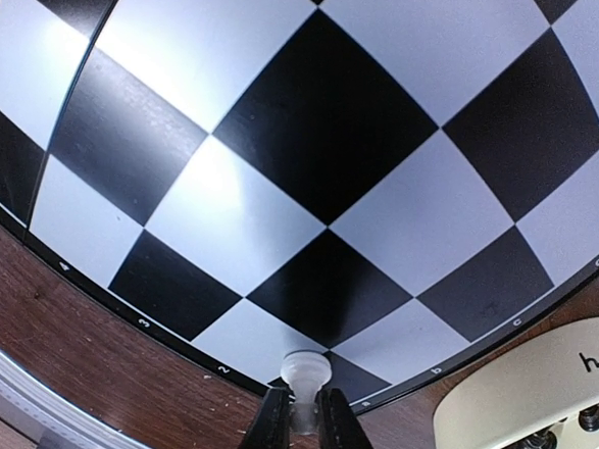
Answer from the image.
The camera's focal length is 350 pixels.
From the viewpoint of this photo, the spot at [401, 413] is 156 mm away.
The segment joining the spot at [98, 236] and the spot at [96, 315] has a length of 68 mm.
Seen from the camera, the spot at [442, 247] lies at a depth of 76 mm.
